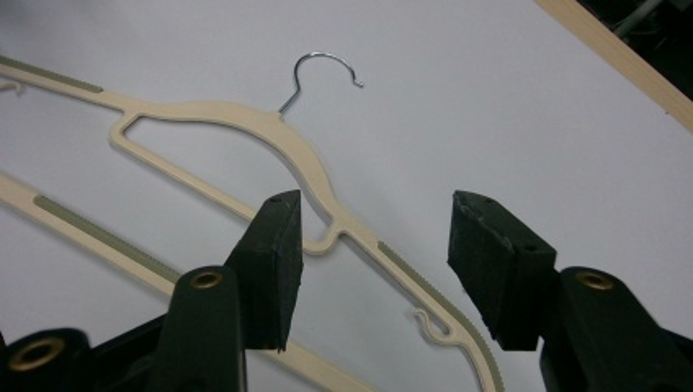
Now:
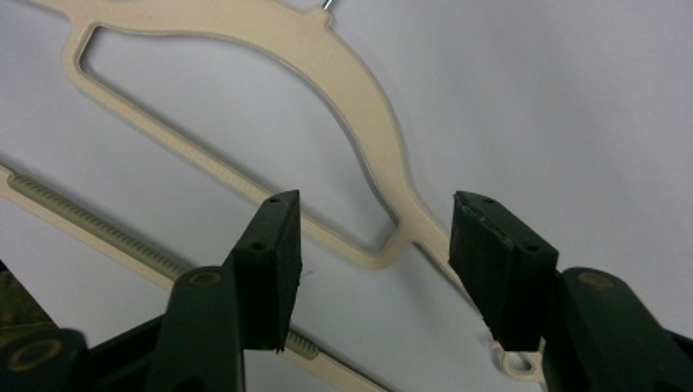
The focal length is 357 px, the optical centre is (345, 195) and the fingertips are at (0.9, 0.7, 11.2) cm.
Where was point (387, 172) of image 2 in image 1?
[320, 189]
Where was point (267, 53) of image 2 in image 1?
[246, 130]
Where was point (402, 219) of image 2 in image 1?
[334, 217]
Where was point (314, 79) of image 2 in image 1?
[274, 141]
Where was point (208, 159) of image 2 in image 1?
[201, 186]
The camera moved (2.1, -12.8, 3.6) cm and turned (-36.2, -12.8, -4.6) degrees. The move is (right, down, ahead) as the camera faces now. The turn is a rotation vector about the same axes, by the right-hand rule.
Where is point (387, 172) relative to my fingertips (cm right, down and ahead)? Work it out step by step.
Match in image 1: (320, 189)
Lens distortion: small
Corrected for the turn = (320, 189) rotated by (36.2, 12.8, 4.6) degrees = (419, -77)
Shift in y = -77 - 172 = -249 px
Pixels from centre = -77 - 195 = -272 px
Depth = (focal length * move down - pixels from centre * move ahead) / shift = (357 * (-12.8) - (-272) * 3.6) / (-249) = (-4569.6 - (-979.2)) / (-249) = -3590.4 / (-249) = 14.4 cm
Right of the camera = (x - centre x) * depth / focal length = (387 - 345) * 14.4 / 357 = 1.7 cm
Down from the camera = (y - centre y) * depth / focal length = (172 - 195) * 14.4 / 357 = -0.9 cm
Offset = (right, down, depth) - fingertips = (1.7, -0.9, 14.4) - (0.9, 0.7, 11.2) = (0.8, -1.6, 3.2) cm
Between the fingers? no
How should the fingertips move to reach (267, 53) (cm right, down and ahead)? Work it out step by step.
Match in image 1: (246, 130)
Lens distortion: small
Corrected for the turn = (246, 130) rotated by (36.2, 12.8, 4.6) degrees = (327, -180)
Shift in y = -180 - 53 = -233 px
Pixels from centre = -180 - 195 = -375 px
Depth = (focal length * move down - pixels from centre * move ahead) / shift = (357 * (-12.8) - (-375) * 3.6) / (-233) = (-4569.6 - (-1350)) / (-233) = -3219.6 / (-233) = 13.8 cm
Right of the camera = (x - centre x) * depth / focal length = (267 - 345) * 13.8 / 357 = -3.0 cm
Down from the camera = (y - centre y) * depth / focal length = (53 - 195) * 13.8 / 357 = -5.5 cm
Offset = (right, down, depth) - fingertips = (-3.0, -5.5, 13.8) - (0.9, 0.7, 11.2) = (-3.9, -6.2, 2.6) cm
Between the fingers? no
